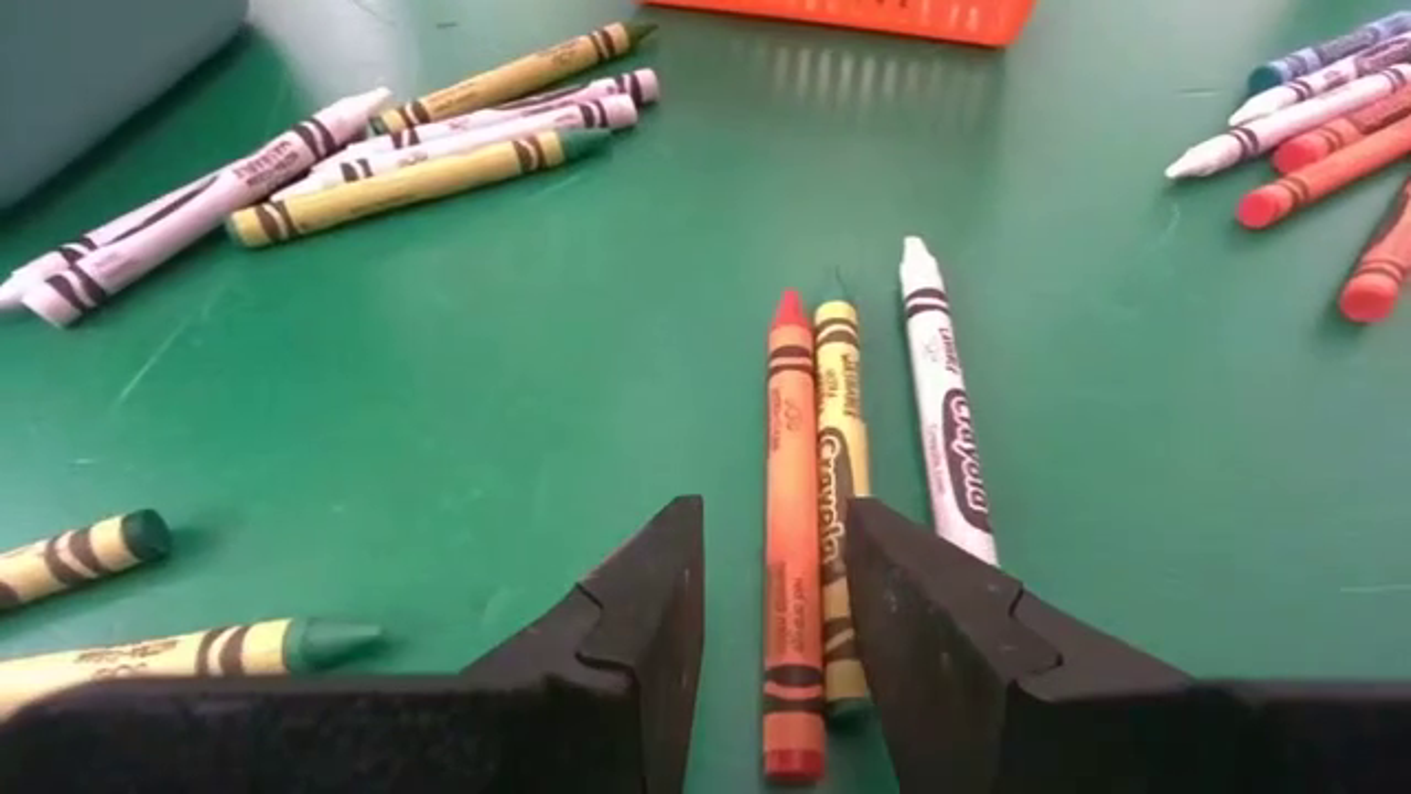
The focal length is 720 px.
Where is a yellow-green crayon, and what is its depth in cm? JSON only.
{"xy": [276, 221], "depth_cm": 16.3}
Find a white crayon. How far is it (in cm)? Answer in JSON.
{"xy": [76, 290], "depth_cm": 14.9}
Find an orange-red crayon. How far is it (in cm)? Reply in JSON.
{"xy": [790, 462], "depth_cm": 12.4}
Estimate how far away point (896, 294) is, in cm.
15.5
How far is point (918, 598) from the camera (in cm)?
7.6
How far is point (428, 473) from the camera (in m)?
0.13
